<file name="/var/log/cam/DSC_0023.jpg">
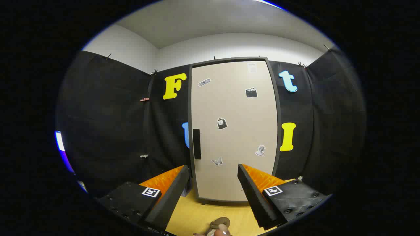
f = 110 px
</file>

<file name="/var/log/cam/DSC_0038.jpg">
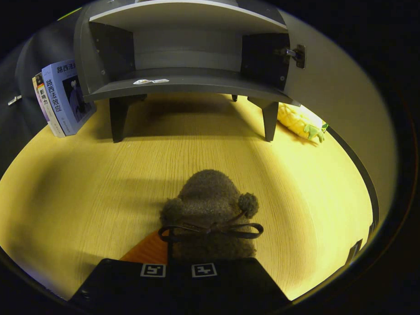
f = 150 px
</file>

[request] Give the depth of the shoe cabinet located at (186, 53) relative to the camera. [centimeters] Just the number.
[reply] 37.0
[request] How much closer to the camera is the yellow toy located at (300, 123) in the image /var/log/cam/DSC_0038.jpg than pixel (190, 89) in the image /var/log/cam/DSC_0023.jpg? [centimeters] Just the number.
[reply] 15.8
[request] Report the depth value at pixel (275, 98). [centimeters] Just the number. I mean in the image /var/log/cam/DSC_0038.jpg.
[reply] 22.2
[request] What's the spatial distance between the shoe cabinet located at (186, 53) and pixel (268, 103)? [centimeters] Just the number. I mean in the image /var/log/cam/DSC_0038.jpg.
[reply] 33.4
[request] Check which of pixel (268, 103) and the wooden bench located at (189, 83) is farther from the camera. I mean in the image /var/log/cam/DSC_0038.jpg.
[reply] pixel (268, 103)
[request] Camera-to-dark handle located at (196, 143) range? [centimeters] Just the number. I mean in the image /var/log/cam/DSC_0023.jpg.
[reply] 45.9
